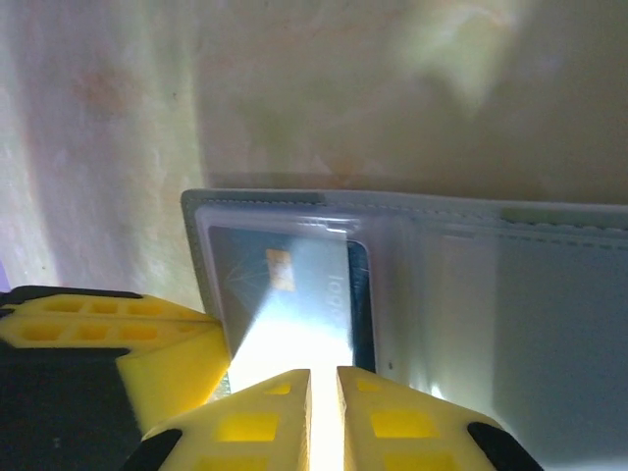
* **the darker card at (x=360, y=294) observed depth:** 8.8 centimeters.
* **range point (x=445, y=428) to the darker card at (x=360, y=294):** 3.3 centimeters.
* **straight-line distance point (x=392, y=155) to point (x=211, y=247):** 6.2 centimeters.
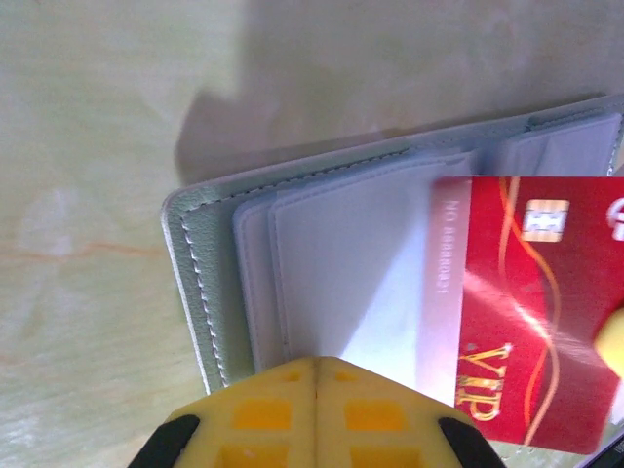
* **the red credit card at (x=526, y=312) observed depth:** 10.2 centimeters.
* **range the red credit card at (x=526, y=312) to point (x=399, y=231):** 4.3 centimeters.
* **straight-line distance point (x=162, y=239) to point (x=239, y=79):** 3.3 centimeters.
